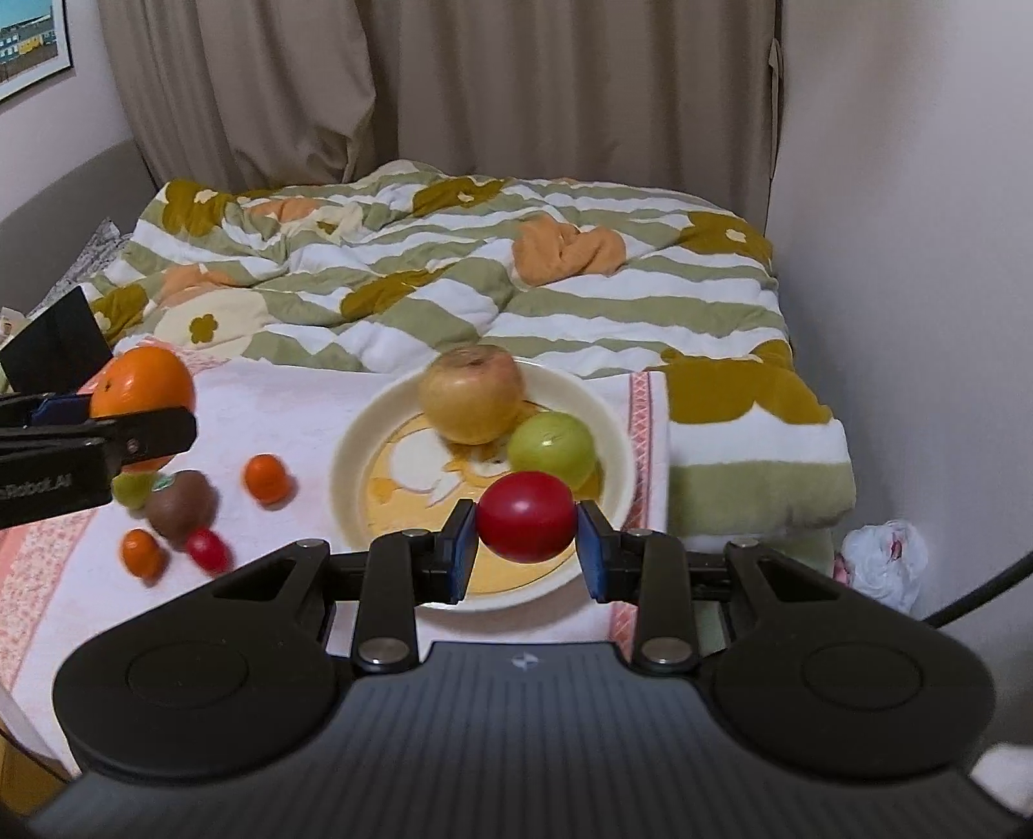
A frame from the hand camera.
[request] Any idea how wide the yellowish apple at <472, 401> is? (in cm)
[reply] 7.2 cm
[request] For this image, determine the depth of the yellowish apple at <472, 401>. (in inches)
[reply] 12.3 in
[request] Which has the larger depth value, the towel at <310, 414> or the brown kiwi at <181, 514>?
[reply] The towel
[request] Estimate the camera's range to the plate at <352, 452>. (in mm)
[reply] 327 mm
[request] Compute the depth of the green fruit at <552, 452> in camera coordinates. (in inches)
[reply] 11.3 in
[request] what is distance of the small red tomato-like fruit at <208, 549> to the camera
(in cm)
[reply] 27.1 cm
